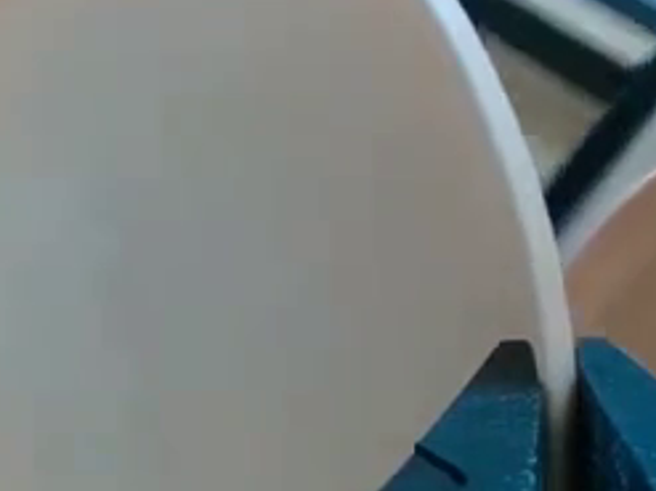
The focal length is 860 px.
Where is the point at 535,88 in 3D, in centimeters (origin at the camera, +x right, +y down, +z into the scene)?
(10.7, -8.0, 43.0)

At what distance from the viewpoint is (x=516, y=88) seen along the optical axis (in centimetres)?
43.3

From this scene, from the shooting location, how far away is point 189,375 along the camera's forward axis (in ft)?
0.521

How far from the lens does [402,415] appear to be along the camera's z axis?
5.08 inches

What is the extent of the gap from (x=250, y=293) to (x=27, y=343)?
60 millimetres

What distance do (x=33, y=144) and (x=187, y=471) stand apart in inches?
2.73

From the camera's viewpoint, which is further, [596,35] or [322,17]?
[596,35]

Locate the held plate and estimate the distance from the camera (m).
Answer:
[142, 205], 0.161 m

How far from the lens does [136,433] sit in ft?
0.549

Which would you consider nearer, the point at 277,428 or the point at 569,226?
the point at 277,428

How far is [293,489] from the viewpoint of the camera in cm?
14.5

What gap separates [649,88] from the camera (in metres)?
0.227

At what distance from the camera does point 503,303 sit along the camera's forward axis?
0.113 m

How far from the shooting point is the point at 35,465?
0.184 metres

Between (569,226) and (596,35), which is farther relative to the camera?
(596,35)

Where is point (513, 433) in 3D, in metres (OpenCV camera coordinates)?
(0.017, 0.017, 0.075)

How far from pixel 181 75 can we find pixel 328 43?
0.107 feet

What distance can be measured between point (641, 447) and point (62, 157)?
0.430ft
